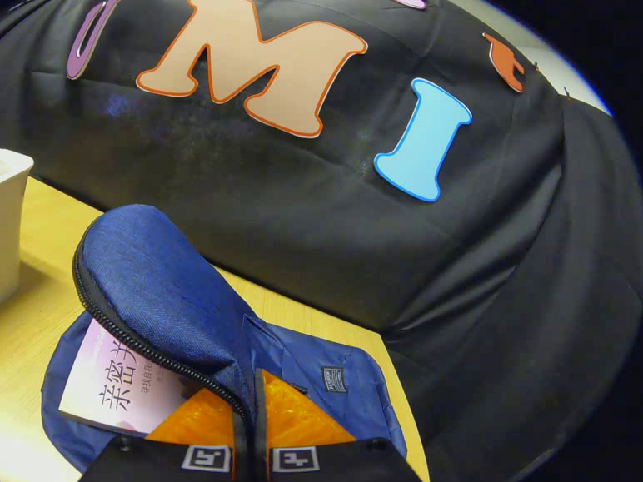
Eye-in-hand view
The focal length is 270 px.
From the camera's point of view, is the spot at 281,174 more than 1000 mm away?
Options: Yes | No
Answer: No
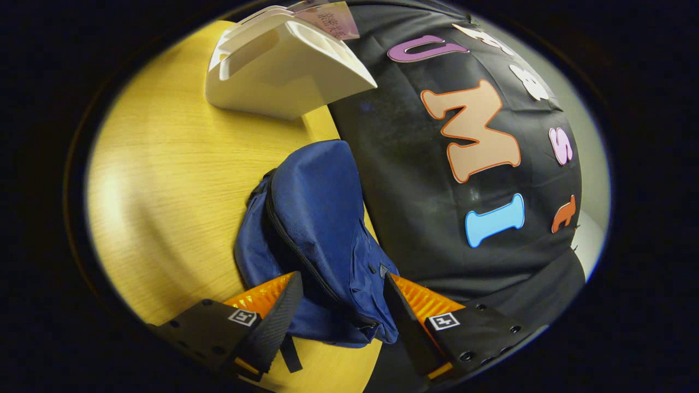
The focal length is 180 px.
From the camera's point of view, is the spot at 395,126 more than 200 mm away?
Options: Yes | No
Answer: Yes
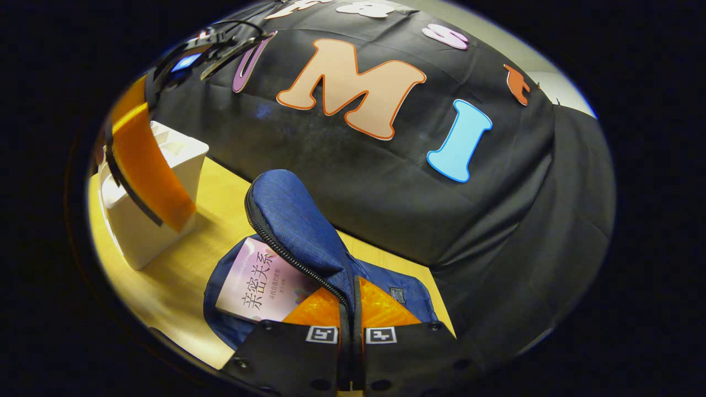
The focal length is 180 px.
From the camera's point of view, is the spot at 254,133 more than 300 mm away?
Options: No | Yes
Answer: Yes
